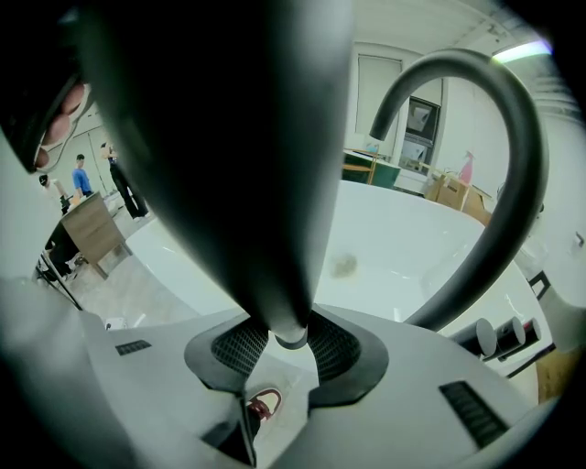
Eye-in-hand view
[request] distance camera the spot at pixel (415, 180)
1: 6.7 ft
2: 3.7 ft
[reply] 1
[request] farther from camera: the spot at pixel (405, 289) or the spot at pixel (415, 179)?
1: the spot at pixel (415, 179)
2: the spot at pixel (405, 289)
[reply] 1
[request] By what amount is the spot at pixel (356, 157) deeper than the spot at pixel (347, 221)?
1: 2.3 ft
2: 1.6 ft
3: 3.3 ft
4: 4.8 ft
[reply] 3
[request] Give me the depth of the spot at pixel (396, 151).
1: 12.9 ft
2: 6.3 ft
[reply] 2
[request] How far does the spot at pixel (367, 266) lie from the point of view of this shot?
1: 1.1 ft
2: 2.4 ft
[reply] 2
